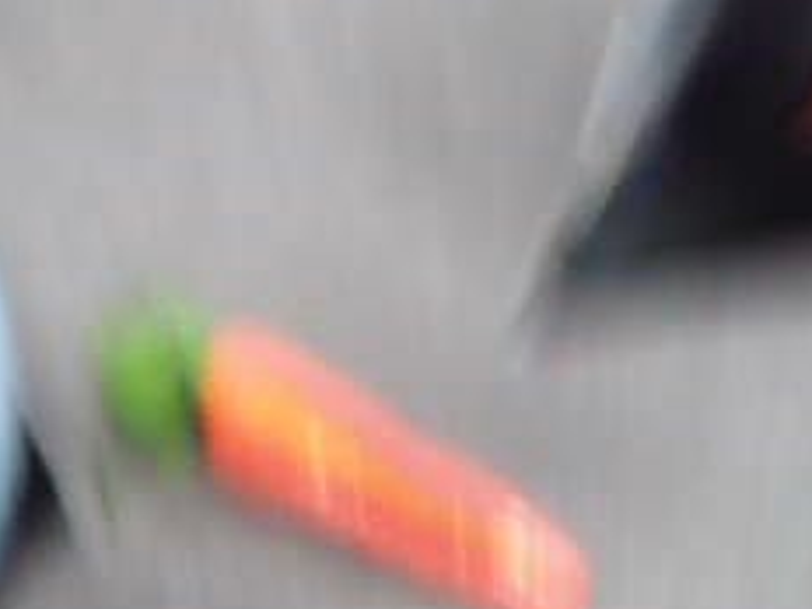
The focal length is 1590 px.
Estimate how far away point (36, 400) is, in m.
0.576
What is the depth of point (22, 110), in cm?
66.3
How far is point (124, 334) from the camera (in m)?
0.585
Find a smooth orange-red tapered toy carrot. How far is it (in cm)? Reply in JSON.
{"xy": [225, 393], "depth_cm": 52.0}
